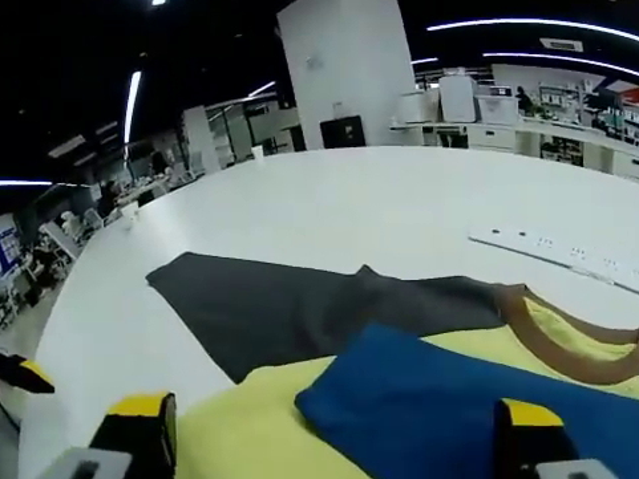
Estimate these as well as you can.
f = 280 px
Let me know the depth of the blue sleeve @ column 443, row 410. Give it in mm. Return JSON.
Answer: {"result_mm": 116}
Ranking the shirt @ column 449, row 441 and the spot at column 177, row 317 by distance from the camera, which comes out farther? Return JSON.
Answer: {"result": "spot at column 177, row 317"}
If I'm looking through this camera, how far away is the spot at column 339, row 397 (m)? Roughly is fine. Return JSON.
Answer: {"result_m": 0.14}
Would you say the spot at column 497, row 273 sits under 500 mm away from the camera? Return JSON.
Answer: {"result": true}
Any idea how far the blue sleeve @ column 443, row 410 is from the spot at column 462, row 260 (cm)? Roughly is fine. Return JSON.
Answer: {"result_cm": 17}
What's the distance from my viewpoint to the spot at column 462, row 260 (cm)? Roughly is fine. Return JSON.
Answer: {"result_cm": 25}
